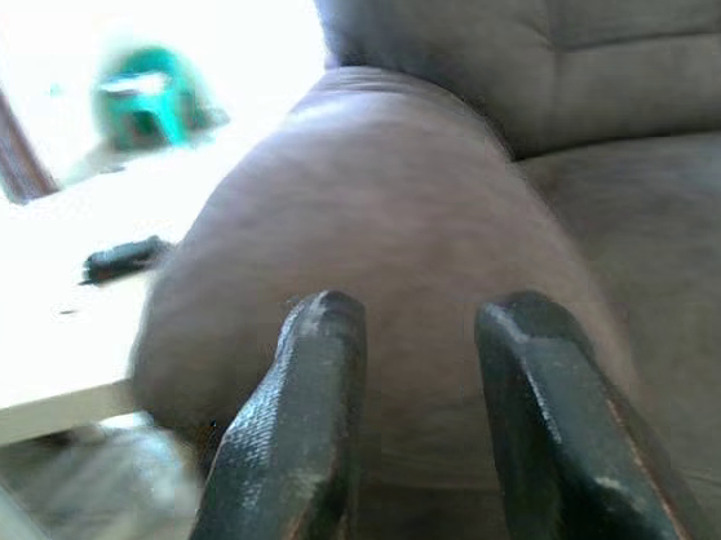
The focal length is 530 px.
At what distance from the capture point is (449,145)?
0.382m

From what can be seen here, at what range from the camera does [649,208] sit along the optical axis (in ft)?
1.532

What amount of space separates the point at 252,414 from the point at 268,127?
0.431m

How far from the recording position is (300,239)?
0.246 metres

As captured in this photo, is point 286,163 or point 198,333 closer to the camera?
point 198,333

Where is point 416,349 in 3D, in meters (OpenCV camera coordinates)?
(0.023, 0.033, 0.215)

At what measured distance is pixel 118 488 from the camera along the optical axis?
88.1 cm

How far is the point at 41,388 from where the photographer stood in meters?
0.568

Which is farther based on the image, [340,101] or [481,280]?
[340,101]

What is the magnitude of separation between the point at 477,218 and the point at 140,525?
0.805 metres

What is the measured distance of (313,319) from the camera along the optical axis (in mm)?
81

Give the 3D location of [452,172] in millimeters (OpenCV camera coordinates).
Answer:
(58, -61, 326)

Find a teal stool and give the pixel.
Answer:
(149,96)

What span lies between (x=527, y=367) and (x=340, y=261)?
6.67 inches

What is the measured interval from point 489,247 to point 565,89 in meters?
0.502

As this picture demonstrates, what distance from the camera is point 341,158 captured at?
32.1 cm

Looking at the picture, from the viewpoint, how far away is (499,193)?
12.81 inches

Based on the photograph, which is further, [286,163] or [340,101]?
[340,101]
